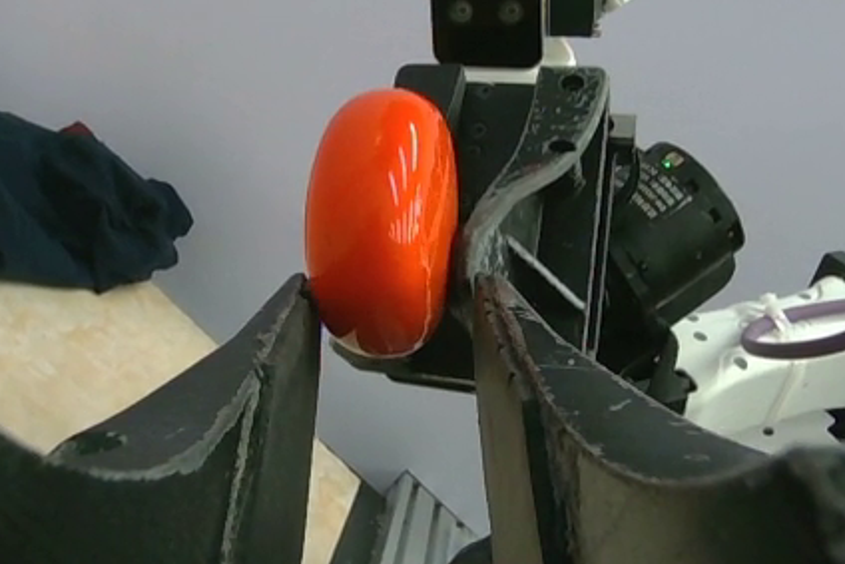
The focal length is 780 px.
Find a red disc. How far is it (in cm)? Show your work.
Location: (379, 226)
Endpoints: (381, 90), (381, 355)
Apparent size = 355 - 90 = 265 px
Physical size: about 4.9 cm
Distance = focal length * physical size / apparent size = 780 * 4.9 / 265 = 14.4 cm
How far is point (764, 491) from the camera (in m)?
0.04
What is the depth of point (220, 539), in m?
0.07
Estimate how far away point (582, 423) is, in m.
0.07
